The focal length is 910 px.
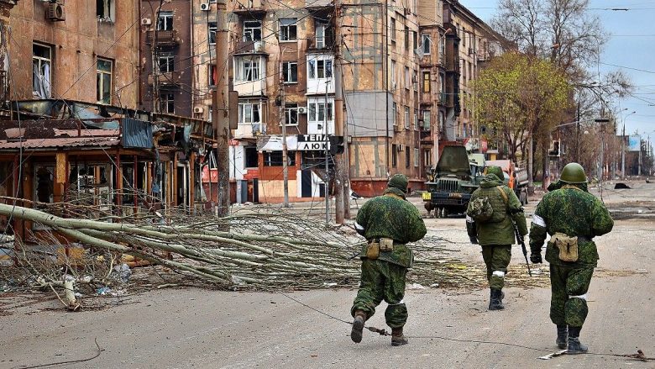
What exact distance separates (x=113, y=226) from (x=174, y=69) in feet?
171

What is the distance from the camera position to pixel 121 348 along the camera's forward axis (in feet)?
29.2

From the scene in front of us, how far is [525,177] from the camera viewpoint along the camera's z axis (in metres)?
55.6

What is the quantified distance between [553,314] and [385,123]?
5215 centimetres

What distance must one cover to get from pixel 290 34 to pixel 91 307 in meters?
50.8

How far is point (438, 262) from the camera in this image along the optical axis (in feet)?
50.0

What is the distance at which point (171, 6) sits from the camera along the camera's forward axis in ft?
206

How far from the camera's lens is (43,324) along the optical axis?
418 inches

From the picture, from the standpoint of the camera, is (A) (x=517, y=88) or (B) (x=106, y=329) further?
(A) (x=517, y=88)

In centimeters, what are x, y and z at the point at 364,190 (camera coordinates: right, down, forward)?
(247, 39, 6025)

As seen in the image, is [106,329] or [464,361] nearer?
[464,361]

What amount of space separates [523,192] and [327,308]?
43.0 m

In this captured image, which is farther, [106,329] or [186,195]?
[186,195]

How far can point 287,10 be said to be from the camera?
6081 centimetres

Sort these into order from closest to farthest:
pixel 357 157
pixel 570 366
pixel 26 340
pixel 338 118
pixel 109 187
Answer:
1. pixel 570 366
2. pixel 26 340
3. pixel 109 187
4. pixel 338 118
5. pixel 357 157

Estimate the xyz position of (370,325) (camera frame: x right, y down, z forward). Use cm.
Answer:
(48, 157, 1012)

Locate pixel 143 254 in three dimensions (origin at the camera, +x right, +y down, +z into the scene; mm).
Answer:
(-2648, 1001, 13094)

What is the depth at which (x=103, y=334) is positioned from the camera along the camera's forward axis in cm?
985

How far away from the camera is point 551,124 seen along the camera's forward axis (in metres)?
64.0

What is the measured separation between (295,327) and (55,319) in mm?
3094

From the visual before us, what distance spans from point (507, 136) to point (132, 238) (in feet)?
175

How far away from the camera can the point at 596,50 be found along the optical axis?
6488 cm

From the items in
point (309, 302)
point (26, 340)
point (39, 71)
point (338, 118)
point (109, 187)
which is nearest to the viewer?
point (26, 340)
